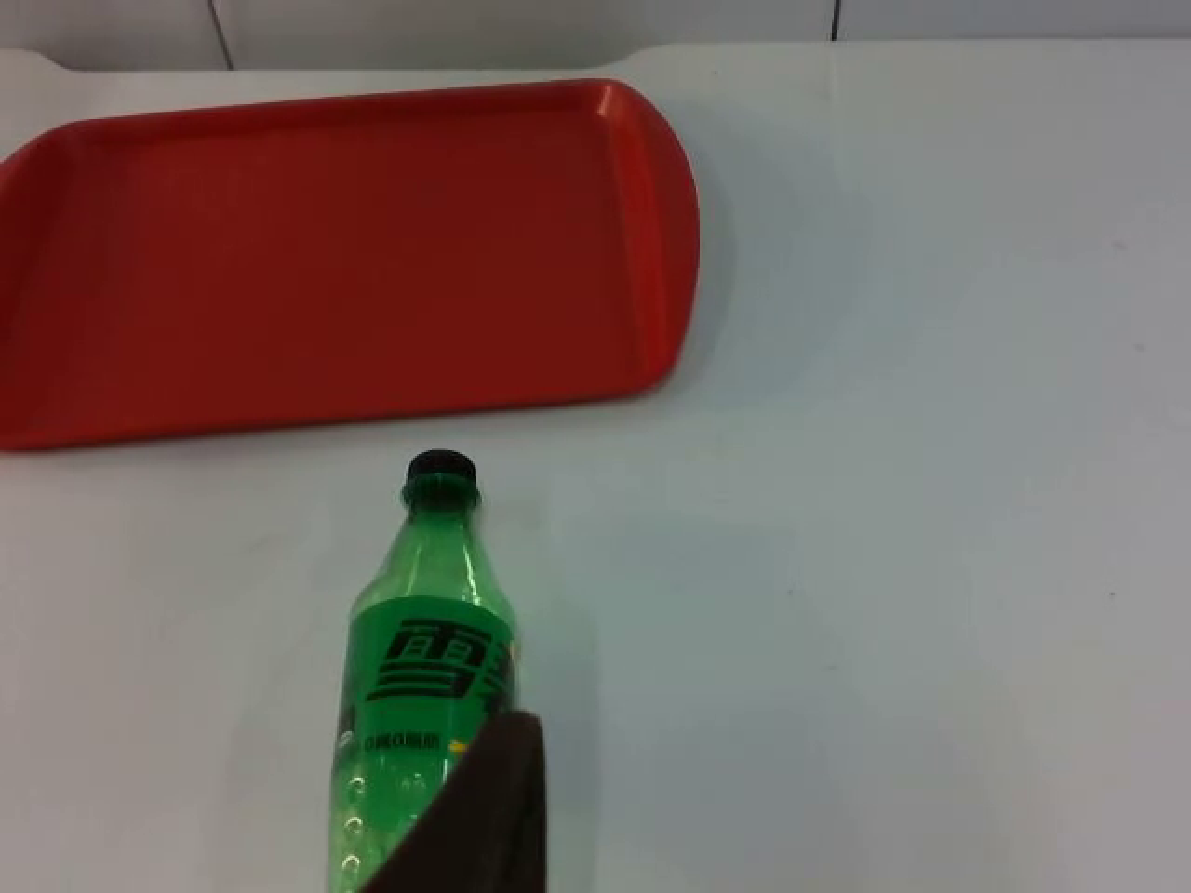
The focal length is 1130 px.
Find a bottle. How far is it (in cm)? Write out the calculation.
Location: (428, 670)
Edges: (344, 666), (514, 686)
Apparent size = sqrt((514 - 344)**2 + (686 - 666)**2) = 171 px
Real size ~ 5.8 cm
Distance from the camera = focal length * real size / apparent size = 1130 * 5.8 / 171 = 38.3 cm
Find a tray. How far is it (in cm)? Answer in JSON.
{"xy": [391, 255], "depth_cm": 60.0}
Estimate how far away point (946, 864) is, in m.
0.385
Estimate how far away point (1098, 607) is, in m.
0.445
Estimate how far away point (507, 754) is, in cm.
10.3
